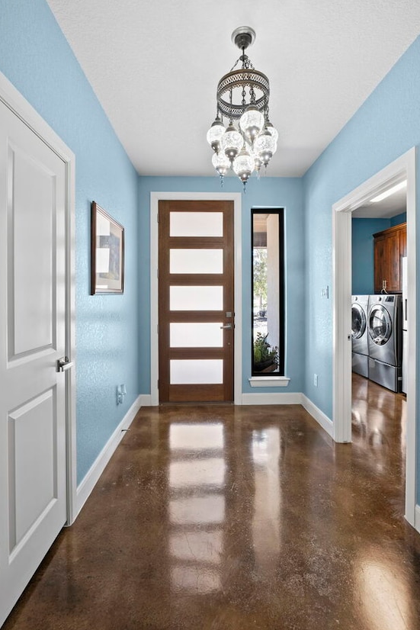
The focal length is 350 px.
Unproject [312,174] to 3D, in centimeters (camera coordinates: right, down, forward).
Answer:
(110, -151, 363)

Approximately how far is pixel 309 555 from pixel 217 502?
2.05ft

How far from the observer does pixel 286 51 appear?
6.35 ft

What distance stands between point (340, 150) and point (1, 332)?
2863 mm

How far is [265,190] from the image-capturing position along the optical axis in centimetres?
403

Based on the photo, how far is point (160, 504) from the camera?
7.13 ft

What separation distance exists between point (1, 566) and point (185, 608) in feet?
2.40

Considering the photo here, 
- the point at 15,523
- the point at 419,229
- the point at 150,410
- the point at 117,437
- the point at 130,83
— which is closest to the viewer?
the point at 15,523

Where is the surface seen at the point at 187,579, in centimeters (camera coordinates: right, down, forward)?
(-10, 118, 161)

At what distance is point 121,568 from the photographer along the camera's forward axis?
5.50 feet

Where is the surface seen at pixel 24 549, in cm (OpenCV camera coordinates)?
(-78, 98, 151)

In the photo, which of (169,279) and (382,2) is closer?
(382,2)

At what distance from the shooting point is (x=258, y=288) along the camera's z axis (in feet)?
14.2

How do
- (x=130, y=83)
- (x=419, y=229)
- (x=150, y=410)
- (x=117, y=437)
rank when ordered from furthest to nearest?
(x=150, y=410) → (x=117, y=437) → (x=130, y=83) → (x=419, y=229)

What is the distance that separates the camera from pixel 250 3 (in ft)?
5.26

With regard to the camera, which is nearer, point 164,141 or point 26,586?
point 26,586

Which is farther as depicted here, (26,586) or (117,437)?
(117,437)

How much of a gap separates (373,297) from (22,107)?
4.84 m

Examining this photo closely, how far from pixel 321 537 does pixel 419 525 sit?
540mm

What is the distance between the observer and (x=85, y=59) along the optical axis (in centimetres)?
199

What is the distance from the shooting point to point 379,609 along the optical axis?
4.75 feet

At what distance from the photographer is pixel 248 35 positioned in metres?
1.78

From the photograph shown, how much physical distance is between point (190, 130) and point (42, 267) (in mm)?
1935
